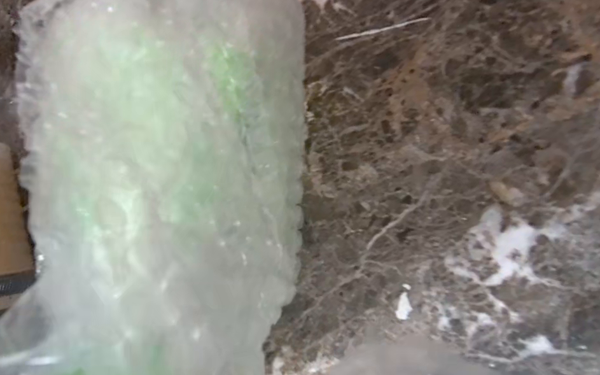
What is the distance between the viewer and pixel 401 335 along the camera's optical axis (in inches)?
7.84

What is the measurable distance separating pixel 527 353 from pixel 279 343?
0.344 feet

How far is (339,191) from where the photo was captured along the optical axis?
0.21 meters

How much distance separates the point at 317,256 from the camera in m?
0.21

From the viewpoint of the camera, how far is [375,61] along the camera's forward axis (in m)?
0.20

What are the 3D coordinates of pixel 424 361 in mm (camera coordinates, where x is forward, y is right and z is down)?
(196, 51, 69)

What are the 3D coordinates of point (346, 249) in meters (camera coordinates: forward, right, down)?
(0.207, 0.020, 0.027)

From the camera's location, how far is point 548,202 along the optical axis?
177 mm

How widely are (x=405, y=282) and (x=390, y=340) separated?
0.03 m

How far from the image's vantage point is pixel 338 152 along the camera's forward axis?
20.6 cm

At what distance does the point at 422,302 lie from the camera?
19.5cm

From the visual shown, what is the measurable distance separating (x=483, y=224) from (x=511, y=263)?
17 millimetres

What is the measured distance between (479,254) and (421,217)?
0.03 meters

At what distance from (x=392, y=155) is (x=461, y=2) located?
6.3 cm

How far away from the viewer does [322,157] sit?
209 millimetres

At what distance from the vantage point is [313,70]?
0.687ft

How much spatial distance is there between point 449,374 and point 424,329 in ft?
0.06

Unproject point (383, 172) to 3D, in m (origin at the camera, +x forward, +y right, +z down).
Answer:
(0.199, 0.035, -0.007)
